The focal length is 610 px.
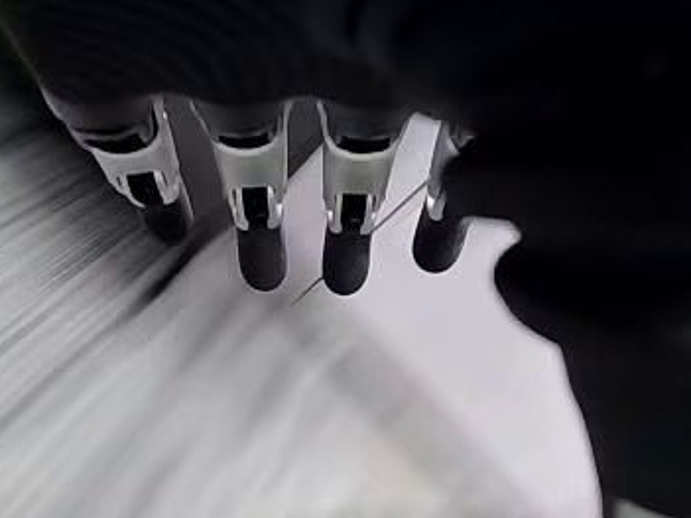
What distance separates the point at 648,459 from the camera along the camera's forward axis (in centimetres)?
7.1

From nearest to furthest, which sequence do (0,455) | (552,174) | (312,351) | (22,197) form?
(552,174)
(0,455)
(22,197)
(312,351)

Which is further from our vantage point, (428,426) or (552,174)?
(428,426)

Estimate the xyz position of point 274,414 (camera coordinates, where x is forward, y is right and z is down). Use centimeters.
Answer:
(104.1, -12.5, 27.0)

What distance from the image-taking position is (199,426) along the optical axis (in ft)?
2.90

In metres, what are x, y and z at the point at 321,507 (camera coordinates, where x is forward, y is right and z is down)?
(0.996, -0.041, 0.422)

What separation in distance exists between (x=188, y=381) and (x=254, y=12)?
90.6cm

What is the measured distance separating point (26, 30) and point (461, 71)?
0.179 feet

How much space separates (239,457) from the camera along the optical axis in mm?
911

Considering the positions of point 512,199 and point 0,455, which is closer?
point 512,199

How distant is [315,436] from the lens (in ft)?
3.61

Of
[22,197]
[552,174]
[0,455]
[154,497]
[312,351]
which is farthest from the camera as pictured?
[312,351]

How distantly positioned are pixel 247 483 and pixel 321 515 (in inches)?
6.84

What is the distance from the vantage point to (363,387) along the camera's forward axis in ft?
4.32

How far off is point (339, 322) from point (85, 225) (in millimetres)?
529

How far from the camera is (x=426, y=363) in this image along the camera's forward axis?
1.27m

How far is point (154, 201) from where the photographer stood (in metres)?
0.15

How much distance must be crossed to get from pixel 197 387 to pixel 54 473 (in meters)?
0.29

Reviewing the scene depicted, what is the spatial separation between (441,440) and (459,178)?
1346 mm

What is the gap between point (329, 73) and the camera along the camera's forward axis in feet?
0.27

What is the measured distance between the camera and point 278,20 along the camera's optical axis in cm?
7.6

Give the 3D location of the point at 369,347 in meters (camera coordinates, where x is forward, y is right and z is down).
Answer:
(1.280, 0.048, 0.185)

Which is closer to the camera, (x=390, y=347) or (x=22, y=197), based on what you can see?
(x=22, y=197)
